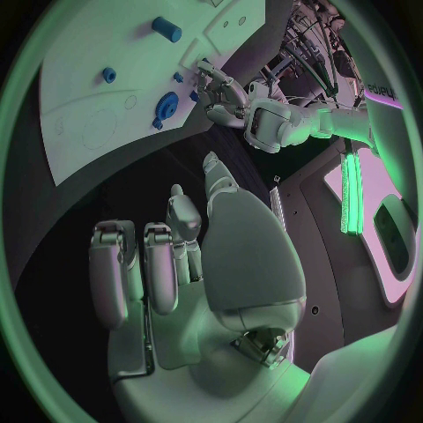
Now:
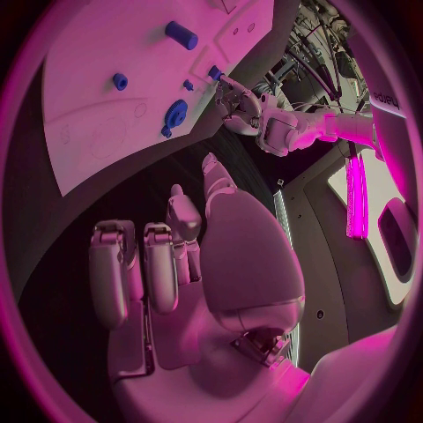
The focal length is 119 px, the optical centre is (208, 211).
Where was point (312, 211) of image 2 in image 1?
[308, 207]
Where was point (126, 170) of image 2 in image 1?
[118, 161]
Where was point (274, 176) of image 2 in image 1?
[271, 173]
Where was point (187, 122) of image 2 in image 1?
[178, 114]
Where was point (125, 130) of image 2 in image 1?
[116, 122]
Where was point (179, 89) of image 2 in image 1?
[169, 81]
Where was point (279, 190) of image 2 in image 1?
[276, 187]
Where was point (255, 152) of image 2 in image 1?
[251, 148]
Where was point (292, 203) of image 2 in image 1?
[288, 199]
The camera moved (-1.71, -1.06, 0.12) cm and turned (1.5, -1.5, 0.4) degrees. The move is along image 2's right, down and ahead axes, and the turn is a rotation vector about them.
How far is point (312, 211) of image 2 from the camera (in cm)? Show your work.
Match in image 1: (308, 207)
Lens distortion: too large to triangulate
Depth ≈ 147.2 cm
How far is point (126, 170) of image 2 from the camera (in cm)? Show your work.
Match in image 1: (118, 161)
Lens distortion: too large to triangulate
Depth ≈ 24.1 cm
